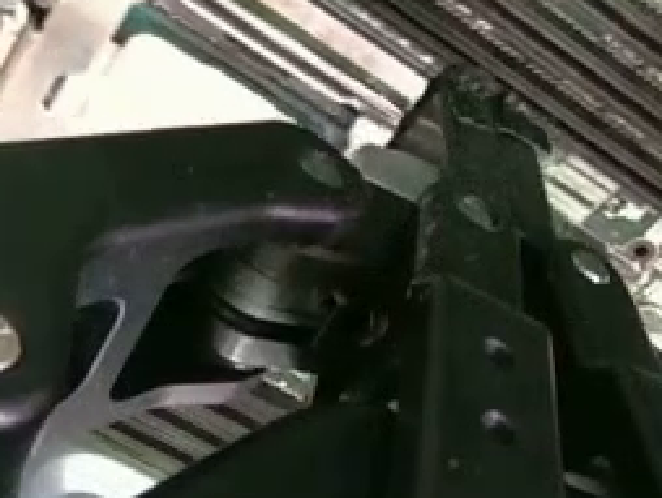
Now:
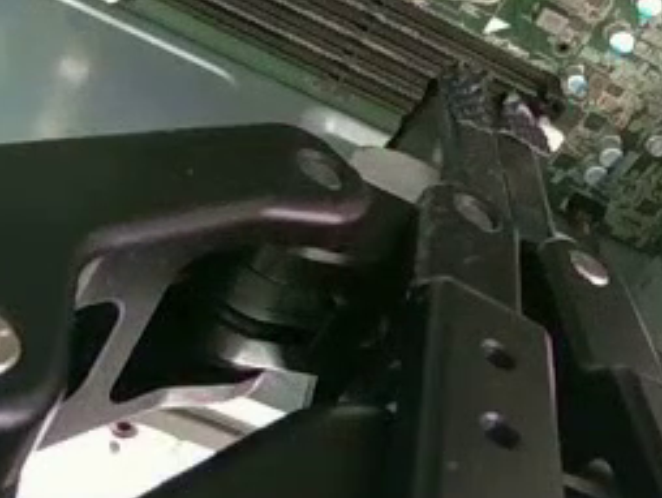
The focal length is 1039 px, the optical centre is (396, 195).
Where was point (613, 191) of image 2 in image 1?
out of view
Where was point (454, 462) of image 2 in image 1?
on the gripper
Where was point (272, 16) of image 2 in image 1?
out of view
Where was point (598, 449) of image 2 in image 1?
on the gripper
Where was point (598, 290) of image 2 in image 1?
on the gripper
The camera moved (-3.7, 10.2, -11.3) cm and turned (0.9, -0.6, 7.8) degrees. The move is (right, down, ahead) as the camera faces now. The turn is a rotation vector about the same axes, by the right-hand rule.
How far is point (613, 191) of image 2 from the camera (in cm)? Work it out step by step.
In image 1: out of view, so can't triangulate
Depth ≈ 37.2 cm
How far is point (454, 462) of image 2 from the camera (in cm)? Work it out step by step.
In image 1: it moves with the camera, so can't triangulate
Depth ≈ 7.6 cm
